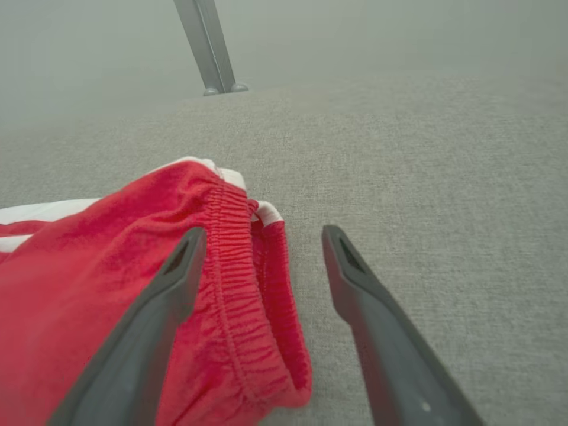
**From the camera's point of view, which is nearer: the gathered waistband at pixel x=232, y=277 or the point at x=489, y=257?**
gathered waistband at pixel x=232, y=277

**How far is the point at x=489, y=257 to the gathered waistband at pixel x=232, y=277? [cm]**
13.2

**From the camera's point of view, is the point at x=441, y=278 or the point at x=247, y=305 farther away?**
point at x=441, y=278

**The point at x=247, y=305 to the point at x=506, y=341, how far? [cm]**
11.4

